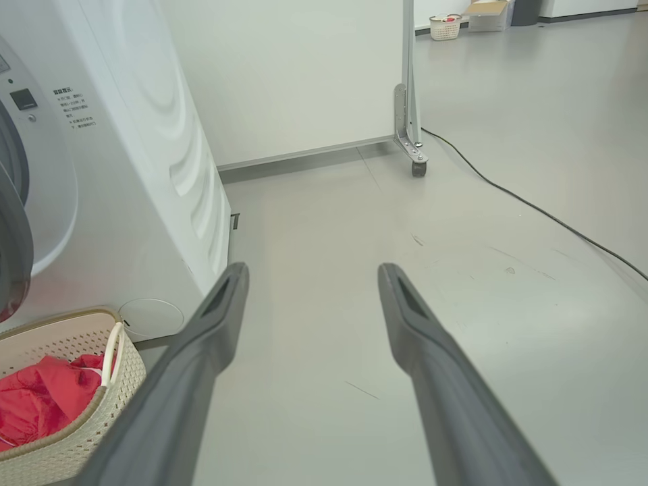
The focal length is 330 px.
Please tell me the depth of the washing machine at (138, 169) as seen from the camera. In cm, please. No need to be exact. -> 46 cm
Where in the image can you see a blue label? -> not in this picture
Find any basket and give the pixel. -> (38, 460)
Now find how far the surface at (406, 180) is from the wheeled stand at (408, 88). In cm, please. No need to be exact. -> 31 cm
